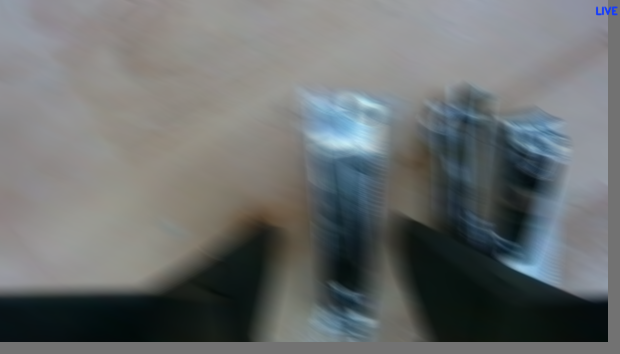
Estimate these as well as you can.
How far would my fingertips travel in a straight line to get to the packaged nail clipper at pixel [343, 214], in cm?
1.6 centimetres
